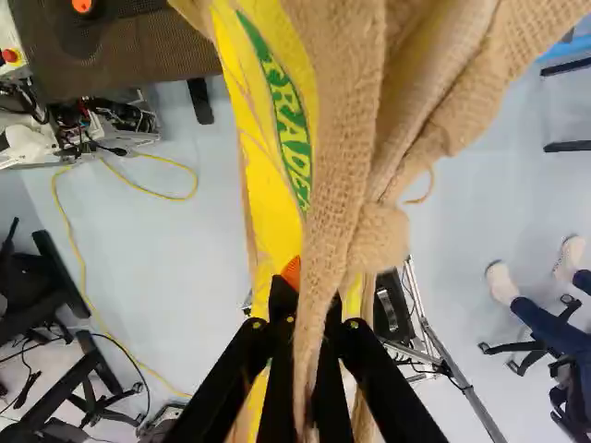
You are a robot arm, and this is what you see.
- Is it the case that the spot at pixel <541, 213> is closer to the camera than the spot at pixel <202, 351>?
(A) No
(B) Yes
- (B)
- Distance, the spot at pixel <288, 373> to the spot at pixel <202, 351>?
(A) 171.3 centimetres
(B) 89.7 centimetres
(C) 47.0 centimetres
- (A)
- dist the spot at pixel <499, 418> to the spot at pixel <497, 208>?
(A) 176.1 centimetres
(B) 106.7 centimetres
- (A)
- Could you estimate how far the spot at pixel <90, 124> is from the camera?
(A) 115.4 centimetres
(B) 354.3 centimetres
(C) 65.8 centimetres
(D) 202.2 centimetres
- (C)
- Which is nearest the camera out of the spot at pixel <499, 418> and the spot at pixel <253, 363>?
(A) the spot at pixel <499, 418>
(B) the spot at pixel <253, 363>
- (B)
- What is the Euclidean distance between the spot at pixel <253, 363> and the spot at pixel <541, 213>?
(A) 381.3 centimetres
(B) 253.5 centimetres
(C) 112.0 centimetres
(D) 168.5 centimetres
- (D)
